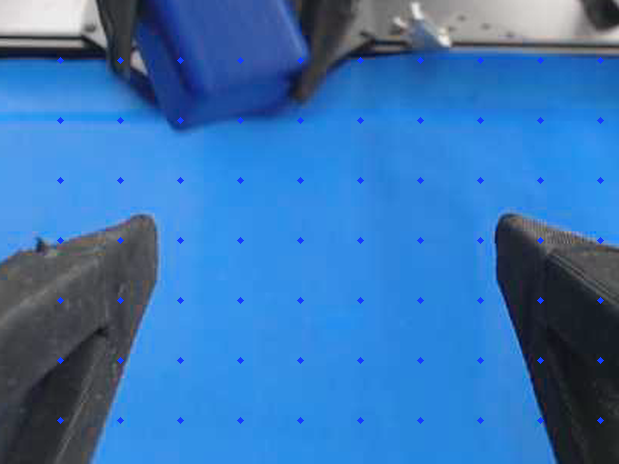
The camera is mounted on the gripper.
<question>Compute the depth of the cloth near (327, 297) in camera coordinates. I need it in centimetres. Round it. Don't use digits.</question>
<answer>fifty-two centimetres</answer>
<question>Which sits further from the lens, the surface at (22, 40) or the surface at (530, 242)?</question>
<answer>the surface at (22, 40)</answer>
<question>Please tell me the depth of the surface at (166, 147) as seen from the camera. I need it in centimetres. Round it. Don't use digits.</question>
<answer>sixty centimetres</answer>
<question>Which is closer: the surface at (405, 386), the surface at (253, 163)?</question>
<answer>the surface at (405, 386)</answer>
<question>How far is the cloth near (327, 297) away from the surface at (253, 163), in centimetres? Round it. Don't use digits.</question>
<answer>eleven centimetres</answer>
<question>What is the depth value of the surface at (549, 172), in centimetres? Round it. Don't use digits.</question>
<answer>sixty centimetres</answer>
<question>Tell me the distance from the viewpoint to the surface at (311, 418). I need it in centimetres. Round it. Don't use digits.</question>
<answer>forty-seven centimetres</answer>
